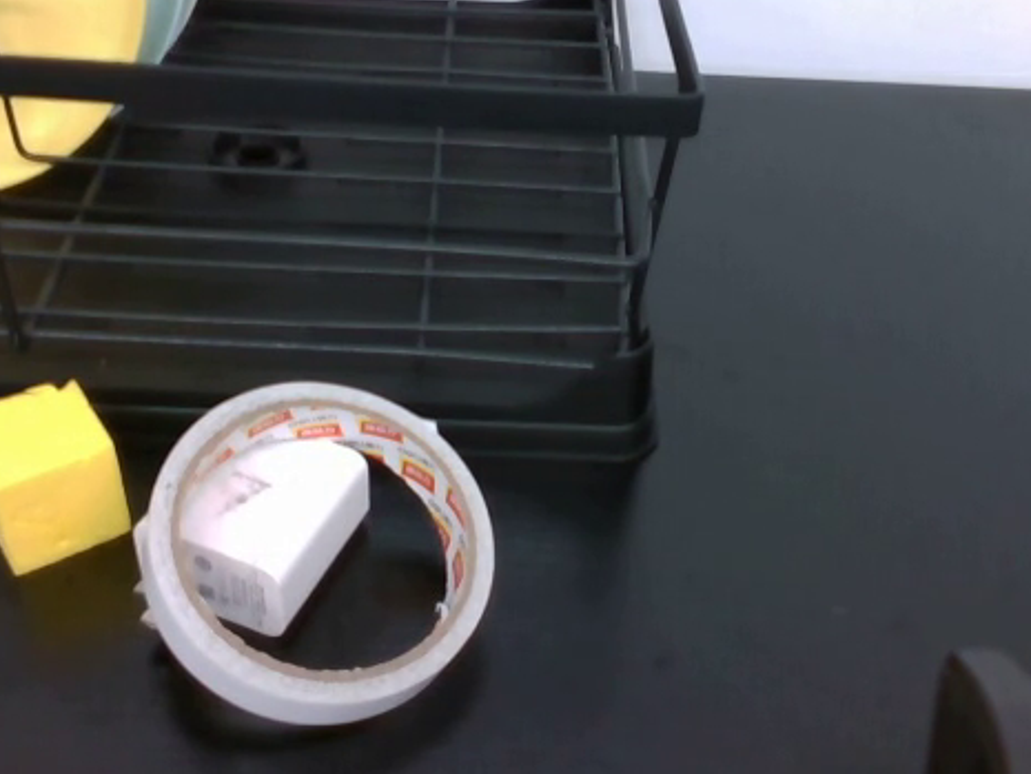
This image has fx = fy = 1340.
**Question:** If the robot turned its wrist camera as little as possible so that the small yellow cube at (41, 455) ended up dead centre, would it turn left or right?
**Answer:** left

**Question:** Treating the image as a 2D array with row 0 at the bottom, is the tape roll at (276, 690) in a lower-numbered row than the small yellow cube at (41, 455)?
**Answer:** yes

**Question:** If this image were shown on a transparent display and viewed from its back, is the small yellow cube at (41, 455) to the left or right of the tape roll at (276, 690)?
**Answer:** right

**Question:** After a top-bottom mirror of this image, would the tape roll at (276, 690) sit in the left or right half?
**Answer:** left

